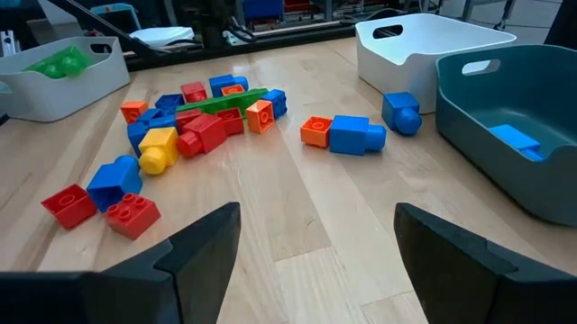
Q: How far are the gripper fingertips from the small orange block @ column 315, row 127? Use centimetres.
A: Around 24.2cm to the small orange block @ column 315, row 127.
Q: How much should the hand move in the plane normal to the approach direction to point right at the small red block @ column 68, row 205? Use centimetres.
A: Shift 21.7cm left and 7.4cm down.
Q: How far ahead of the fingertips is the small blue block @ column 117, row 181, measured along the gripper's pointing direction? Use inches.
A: Roughly 6.0in.
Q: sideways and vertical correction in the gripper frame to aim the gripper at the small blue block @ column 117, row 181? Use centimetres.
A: Shift 17.4cm left and 5.5cm down.
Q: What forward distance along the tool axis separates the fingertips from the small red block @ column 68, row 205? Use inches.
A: Around 5.5in to go.
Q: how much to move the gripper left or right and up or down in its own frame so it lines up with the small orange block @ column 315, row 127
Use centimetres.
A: Shift 1.9cm right and 2.4cm down.
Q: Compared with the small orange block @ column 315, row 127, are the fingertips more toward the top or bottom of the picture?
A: The fingertips are closer to the bottom edge than the small orange block @ column 315, row 127.
